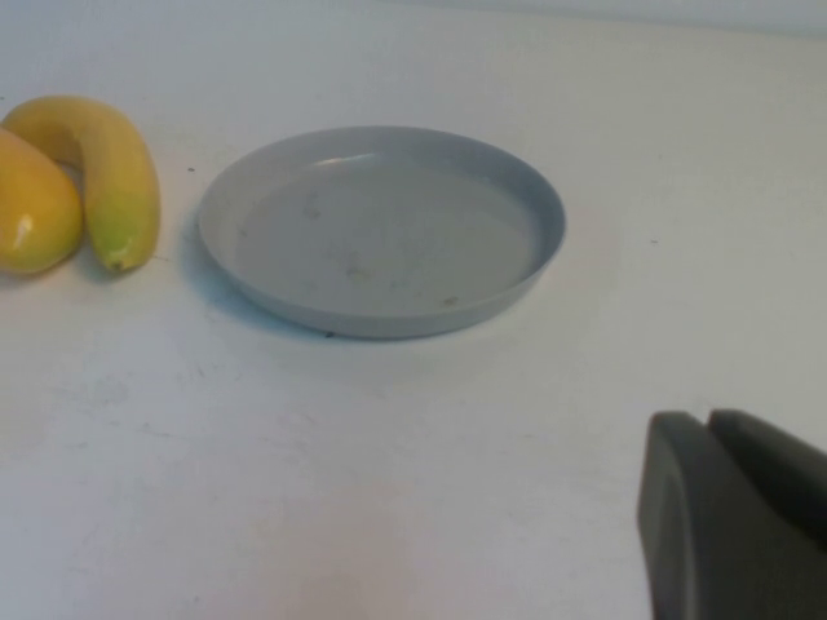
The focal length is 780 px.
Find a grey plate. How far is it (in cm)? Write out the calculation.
Location: (359, 231)
Edge pixels: (200, 232), (562, 232)
Apparent size = 562 - 200 = 362 px
True size ≈ 18.8 cm
Depth = focal length * true size / apparent size = 780 * 18.8 / 362 = 40.5 cm
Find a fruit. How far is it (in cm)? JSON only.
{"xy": [41, 212], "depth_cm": 36.7}
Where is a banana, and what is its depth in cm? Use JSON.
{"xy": [82, 132], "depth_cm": 43.2}
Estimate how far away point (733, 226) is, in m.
0.452
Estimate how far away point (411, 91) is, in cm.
59.1
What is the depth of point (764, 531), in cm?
8.4
